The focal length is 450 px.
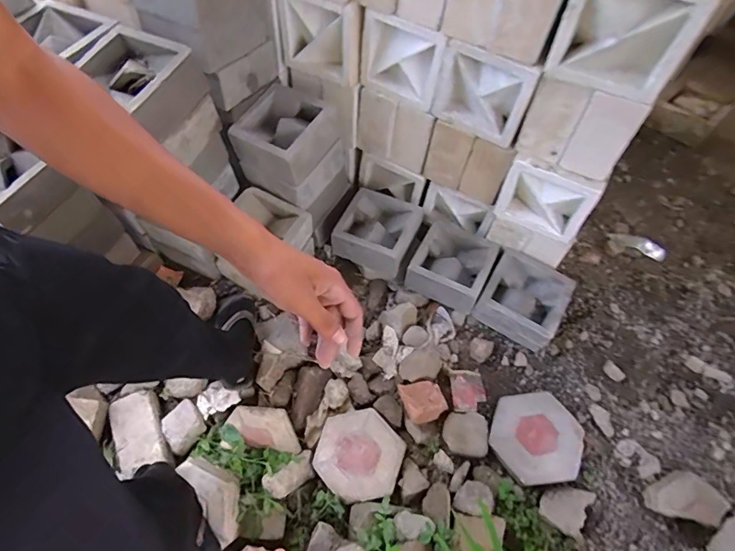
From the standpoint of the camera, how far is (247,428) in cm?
109.5

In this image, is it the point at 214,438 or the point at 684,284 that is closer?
the point at 214,438

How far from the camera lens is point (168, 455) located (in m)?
1.057

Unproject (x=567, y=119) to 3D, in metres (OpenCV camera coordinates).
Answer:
(0.411, -0.323, 0.961)

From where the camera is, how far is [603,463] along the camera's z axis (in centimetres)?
109.8

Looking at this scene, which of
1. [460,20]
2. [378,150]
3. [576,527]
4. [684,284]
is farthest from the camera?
[684,284]

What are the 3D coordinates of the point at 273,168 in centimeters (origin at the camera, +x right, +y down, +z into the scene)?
(-23.9, -26.9, 113.1)

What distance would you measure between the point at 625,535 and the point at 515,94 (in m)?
0.985

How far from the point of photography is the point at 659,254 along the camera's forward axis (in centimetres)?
143.4

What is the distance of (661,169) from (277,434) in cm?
155.3

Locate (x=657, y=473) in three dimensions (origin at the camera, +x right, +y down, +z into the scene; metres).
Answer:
(0.666, 0.458, 1.084)

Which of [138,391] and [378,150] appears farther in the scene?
[378,150]

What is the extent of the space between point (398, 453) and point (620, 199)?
3.788 feet

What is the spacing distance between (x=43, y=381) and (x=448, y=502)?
33.84 inches

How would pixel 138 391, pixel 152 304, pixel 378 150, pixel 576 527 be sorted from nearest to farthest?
1. pixel 152 304
2. pixel 576 527
3. pixel 138 391
4. pixel 378 150

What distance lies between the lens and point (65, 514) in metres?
0.443

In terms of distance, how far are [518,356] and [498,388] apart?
0.114 m

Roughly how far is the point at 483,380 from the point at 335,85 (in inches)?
33.49

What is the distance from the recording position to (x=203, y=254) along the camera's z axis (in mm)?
1204

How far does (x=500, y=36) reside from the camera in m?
0.876

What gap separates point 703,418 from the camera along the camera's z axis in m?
1.198

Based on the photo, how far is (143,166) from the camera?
0.378m

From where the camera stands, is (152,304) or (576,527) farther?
(576,527)
